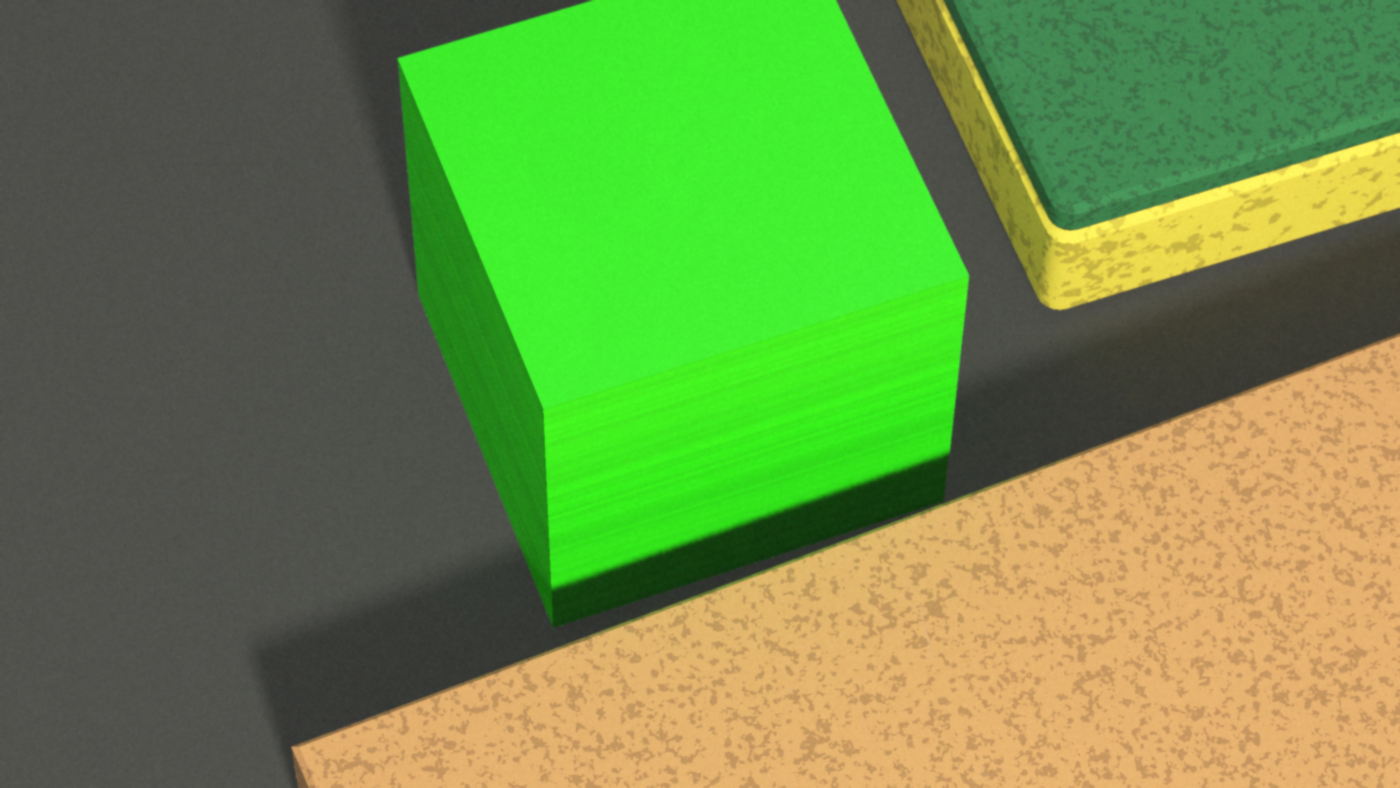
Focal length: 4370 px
The block seen at (x=681, y=287) lies at roughly 21 inches from the camera.
Pixel (x=669, y=622) lies at roughly 22 inches from the camera.
Pixel (x=415, y=6) lies at roughly 25 inches from the camera.
Pixel (x=949, y=104) lies at roughly 24 inches from the camera.
Pixel (x=728, y=766) lies at roughly 21 inches from the camera.
Pixel (x=465, y=691) lies at roughly 21 inches from the camera.
